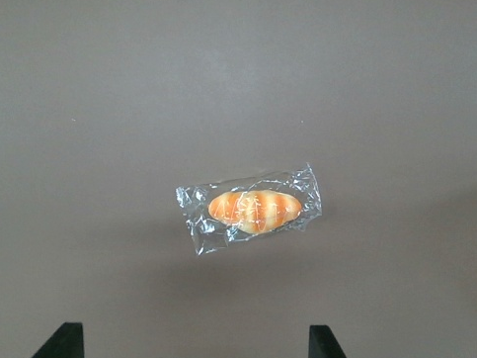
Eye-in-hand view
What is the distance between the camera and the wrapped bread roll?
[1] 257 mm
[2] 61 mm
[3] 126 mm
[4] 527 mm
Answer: 4
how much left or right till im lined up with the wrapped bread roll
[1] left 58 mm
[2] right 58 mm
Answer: 2
